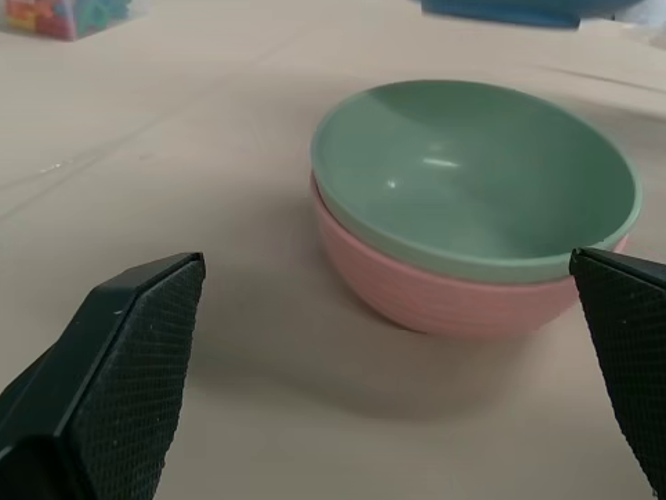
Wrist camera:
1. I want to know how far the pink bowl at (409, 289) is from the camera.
204 mm
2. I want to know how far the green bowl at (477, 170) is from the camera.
297 mm
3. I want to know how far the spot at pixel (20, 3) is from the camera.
534 mm
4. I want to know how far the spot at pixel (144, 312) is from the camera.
75 mm
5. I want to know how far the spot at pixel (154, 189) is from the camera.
331 mm
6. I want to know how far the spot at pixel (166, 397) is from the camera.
83 mm
